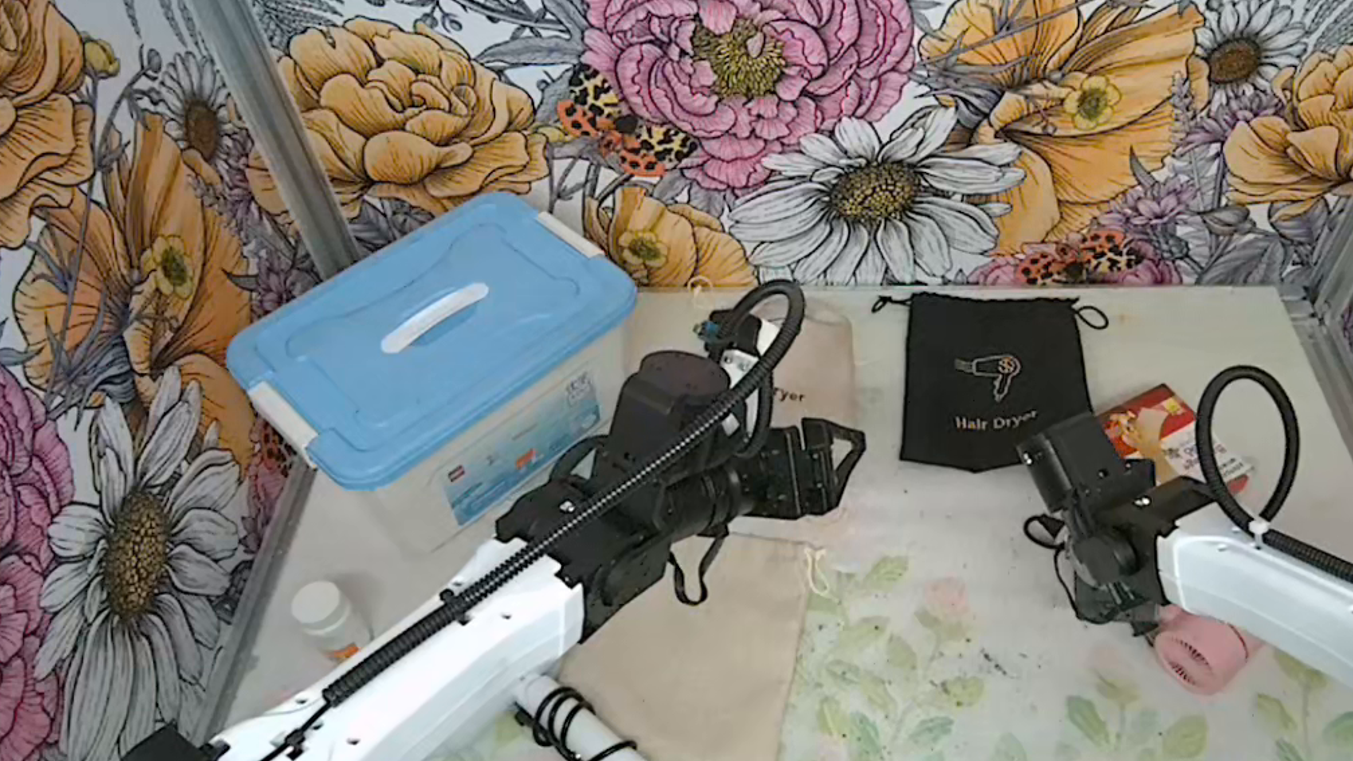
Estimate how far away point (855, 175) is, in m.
1.159
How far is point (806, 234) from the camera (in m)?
1.225
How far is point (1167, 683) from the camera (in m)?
0.927
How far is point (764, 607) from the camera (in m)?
0.972
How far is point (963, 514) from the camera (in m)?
1.047
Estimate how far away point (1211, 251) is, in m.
1.249
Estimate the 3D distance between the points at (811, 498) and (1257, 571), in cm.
28.7
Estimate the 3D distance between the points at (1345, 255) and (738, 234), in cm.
72.5
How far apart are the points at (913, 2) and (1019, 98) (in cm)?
16.4
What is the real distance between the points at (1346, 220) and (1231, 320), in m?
0.169
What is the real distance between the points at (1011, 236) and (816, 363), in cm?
30.4
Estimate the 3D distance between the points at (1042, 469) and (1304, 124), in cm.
60.6
